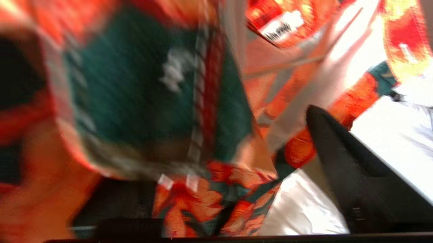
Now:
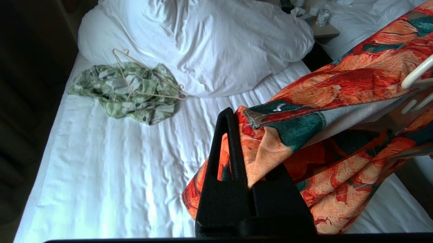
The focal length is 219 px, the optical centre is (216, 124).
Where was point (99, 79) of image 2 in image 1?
out of view
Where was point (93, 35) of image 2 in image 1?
out of view
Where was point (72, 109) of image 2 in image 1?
out of view
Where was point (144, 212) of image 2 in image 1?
out of view
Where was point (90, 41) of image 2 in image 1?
out of view
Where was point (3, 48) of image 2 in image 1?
out of view
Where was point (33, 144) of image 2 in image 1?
out of view
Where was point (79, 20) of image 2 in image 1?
out of view
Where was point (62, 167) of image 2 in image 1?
out of view
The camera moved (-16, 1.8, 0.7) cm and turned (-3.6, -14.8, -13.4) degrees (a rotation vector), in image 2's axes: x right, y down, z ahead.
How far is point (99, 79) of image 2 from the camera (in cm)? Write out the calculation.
In image 1: out of view, so can't triangulate
Depth: about 91.5 cm
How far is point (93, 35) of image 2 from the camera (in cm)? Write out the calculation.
In image 1: out of view, so can't triangulate
Depth: about 97.7 cm
